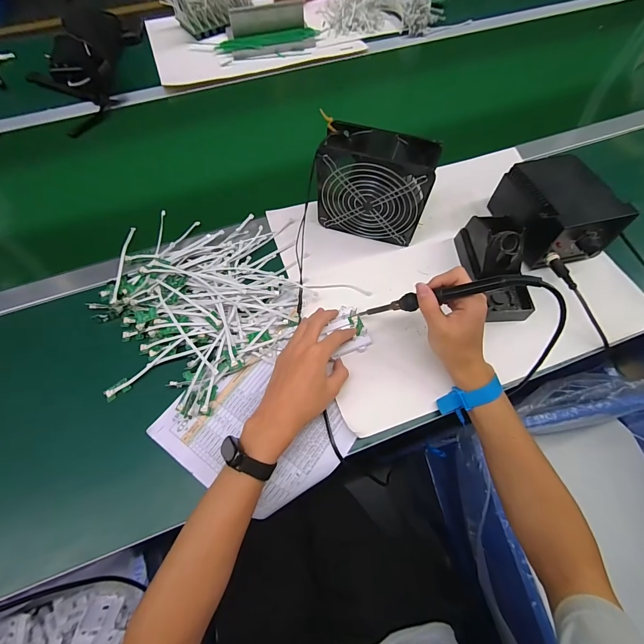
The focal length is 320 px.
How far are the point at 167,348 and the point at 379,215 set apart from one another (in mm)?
344

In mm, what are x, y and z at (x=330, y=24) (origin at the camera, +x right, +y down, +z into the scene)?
(21, -745, 806)

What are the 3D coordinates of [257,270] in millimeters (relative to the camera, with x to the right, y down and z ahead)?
(-98, -78, 485)

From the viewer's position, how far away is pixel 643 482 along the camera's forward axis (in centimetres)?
62.6

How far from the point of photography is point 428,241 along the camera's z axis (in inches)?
20.50

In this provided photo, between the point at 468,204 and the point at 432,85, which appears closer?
the point at 468,204

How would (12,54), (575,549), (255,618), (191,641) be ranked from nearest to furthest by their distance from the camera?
(191,641) < (575,549) < (255,618) < (12,54)

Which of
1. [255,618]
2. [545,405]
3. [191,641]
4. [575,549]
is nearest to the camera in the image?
[191,641]

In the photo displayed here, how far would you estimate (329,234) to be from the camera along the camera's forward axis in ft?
1.704

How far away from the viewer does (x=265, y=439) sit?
332 millimetres

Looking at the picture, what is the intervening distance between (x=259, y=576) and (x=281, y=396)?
12.21 inches

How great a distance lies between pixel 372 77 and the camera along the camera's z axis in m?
0.906

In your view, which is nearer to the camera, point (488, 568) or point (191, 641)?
point (191, 641)

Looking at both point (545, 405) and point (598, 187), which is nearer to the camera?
point (598, 187)

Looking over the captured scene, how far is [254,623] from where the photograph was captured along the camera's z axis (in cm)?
43.1

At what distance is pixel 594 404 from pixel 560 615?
0.382m

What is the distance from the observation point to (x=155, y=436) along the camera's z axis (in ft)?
1.259

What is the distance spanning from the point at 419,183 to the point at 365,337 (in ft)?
0.673

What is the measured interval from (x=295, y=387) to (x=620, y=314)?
0.468m

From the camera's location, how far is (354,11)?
76.7 centimetres

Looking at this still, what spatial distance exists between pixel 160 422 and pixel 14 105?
80.7 centimetres

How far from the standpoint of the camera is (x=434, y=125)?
36.97 inches

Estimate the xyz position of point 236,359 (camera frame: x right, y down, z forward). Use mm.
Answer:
(-109, 48, 408)
